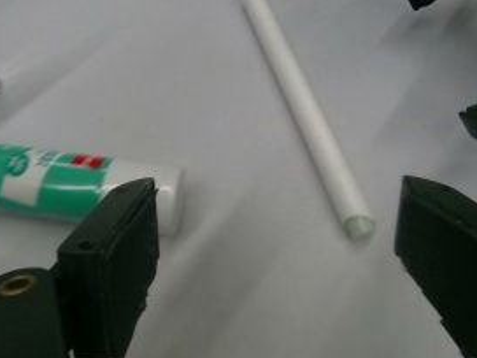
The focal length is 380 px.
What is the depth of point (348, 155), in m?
0.174
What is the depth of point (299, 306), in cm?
14.2
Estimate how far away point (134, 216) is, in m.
0.082
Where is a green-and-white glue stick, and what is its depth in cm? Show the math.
Location: (30, 181)
Edge pixels: (34, 217), (43, 149)
Span in the image = sqrt((43 - 34)^2 + (217 - 149)^2) = 69 px
Actual span: about 2.4 cm
Depth = focal length * actual span / span in the image = 380 * 2.4 / 69 = 13.2 cm
